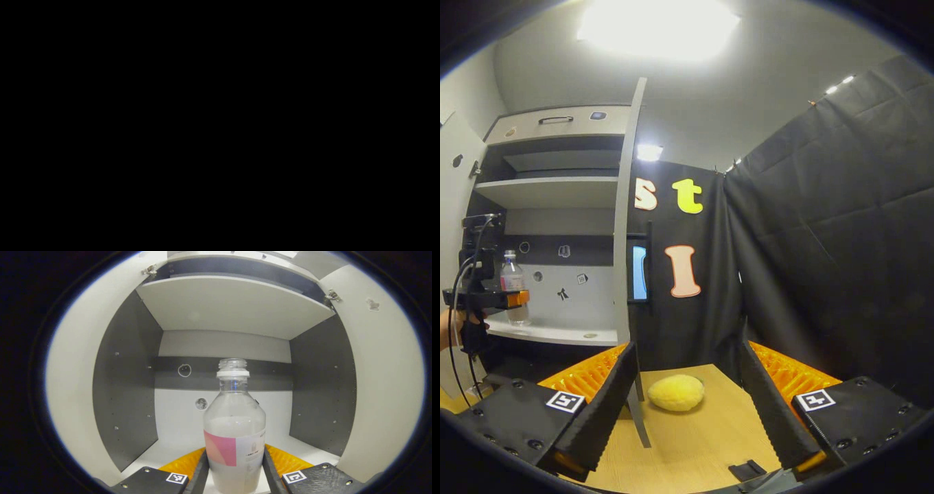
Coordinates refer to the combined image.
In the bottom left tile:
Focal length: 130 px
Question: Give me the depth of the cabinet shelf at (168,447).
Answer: about 0.333 metres

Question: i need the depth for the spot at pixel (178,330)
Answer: about 0.451 metres

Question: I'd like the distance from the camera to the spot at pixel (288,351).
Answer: about 0.476 metres

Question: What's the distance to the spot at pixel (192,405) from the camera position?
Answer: about 0.403 metres

